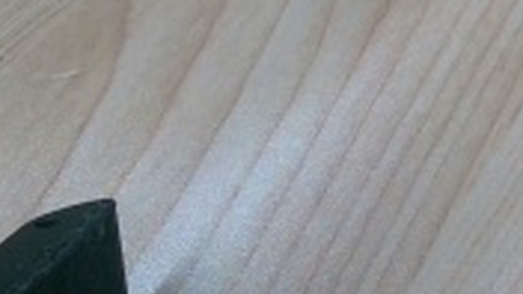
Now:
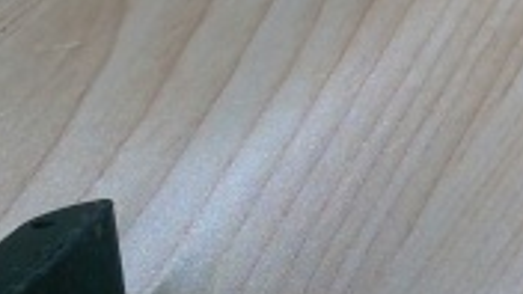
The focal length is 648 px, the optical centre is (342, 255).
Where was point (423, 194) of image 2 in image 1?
[434, 224]
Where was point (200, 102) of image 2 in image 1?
[204, 132]
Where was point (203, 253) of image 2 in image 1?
[210, 290]
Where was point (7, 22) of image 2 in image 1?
[4, 50]
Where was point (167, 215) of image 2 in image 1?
[173, 250]
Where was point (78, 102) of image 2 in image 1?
[79, 133]
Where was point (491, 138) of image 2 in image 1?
[502, 164]
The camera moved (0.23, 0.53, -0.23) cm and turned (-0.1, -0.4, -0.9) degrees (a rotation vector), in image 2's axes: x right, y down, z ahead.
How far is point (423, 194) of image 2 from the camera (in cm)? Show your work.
Match in image 1: (434, 224)
Lens distortion: small
With the camera's turn undone = (434, 224) rotated by (0.1, 0.4, 0.9) degrees = (439, 224)
Disparity in y = 224 - 194 = 30 px
Pixels from centre = 224 - 255 = -31 px
Depth = (focal length × move down - pixels from centre × move ahead) / disparity = (648 × 0.53 - (-31) × (-0.23)) / 30 = (343.44 - 7.13) / 30 = 336.31 / 30 = 11.2 cm
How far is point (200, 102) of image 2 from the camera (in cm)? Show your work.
Match in image 1: (204, 132)
Lens distortion: small
With the camera's turn undone = (204, 132) rotated by (0.1, 0.4, 0.9) degrees = (211, 129)
Disparity in y = 129 - 102 = 27 px
Pixels from centre = 129 - 255 = -126 px
Depth = (focal length × move down - pixels from centre × move ahead) / disparity = (648 × 0.53 - (-126) × (-0.23)) / 27 = (343.44 - 28.98) / 27 = 314.46 / 27 = 11.6 cm
